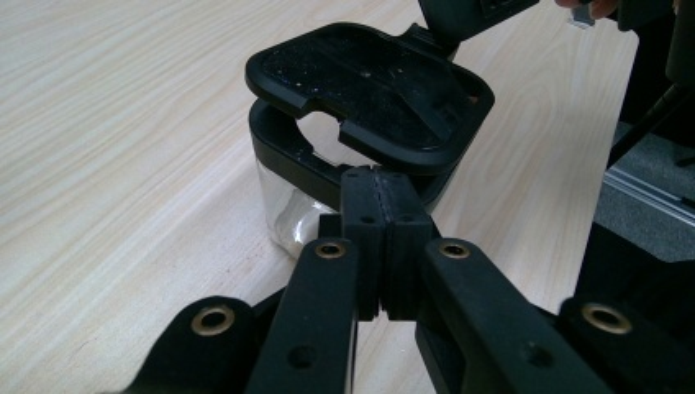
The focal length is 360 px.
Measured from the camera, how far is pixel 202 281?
0.175 m

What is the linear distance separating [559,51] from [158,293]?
0.375m

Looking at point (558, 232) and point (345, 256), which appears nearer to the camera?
point (345, 256)

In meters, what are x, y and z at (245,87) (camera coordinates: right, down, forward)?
(-0.075, -0.080, 0.259)

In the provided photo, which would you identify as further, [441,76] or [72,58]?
[72,58]

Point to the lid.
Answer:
[369, 91]

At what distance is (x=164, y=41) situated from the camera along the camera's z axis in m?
0.281

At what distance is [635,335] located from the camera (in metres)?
0.055

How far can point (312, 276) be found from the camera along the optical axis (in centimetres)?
6.7

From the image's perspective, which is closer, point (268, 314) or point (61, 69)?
point (268, 314)

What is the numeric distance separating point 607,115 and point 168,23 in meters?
0.367

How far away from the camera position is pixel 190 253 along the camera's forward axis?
0.183m

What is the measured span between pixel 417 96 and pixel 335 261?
8.1 cm

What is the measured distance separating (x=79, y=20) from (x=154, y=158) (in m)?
0.172

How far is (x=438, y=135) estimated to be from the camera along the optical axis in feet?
0.392

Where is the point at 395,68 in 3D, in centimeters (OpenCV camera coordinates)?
(1.9, -5.0, 13.7)

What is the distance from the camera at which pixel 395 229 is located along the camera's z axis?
0.264ft

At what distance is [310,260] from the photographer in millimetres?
72
